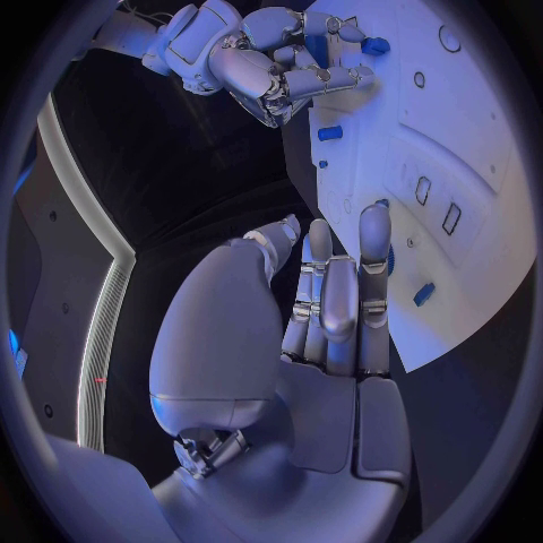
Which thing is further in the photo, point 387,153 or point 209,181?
point 209,181

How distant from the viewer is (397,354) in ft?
0.68

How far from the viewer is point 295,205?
840 millimetres

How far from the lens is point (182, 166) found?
0.80 metres

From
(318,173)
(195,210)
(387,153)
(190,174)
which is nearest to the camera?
(387,153)

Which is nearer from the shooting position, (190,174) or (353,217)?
(353,217)

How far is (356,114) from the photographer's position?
15.5 centimetres

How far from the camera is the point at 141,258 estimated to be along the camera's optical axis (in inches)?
43.37

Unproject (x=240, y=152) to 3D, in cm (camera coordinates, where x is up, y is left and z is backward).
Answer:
(57.4, 20.3, -80.9)

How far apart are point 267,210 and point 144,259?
1149 millimetres

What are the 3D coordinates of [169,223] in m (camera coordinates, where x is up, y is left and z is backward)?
(0.325, 0.889, -1.102)

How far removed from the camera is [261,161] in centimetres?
86.7

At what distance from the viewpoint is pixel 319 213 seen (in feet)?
1.36

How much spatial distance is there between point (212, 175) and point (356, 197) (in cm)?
93.6

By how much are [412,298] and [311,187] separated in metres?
0.36

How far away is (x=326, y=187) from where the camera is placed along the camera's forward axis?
323 mm

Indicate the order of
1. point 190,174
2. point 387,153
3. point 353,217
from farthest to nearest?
point 190,174
point 353,217
point 387,153

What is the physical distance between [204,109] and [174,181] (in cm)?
45.1

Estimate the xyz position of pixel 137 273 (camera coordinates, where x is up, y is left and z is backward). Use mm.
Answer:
(-13, 1184, -1021)

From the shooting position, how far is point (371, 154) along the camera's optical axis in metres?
0.16

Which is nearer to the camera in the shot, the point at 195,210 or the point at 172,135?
the point at 172,135

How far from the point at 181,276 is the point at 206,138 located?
26.39 inches

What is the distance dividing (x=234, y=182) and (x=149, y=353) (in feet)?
3.27
